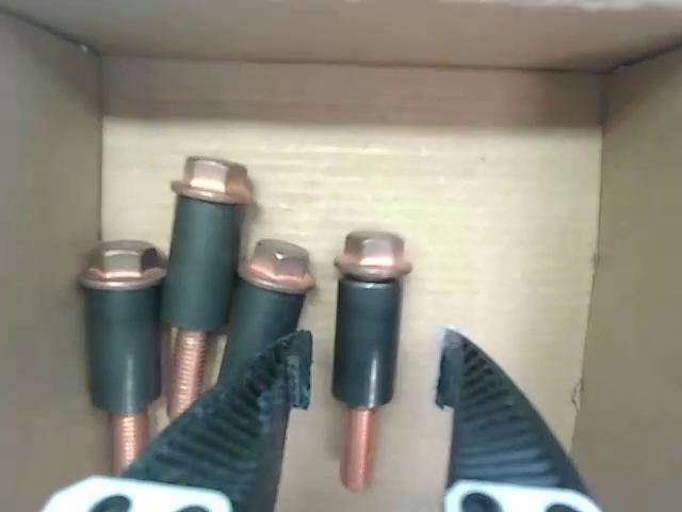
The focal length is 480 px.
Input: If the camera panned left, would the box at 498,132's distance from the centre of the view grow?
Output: Yes.
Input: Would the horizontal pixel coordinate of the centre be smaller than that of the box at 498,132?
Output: Yes.
